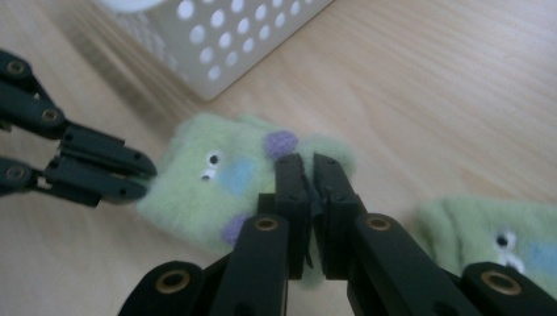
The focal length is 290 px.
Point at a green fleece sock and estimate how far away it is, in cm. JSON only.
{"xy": [469, 229], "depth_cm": 11.7}
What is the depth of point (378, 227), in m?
0.069
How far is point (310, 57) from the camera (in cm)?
20.4
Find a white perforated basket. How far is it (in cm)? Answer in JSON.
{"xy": [209, 36], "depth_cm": 16.0}
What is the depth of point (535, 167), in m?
0.150
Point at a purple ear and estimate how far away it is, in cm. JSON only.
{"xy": [281, 141], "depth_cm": 10.8}
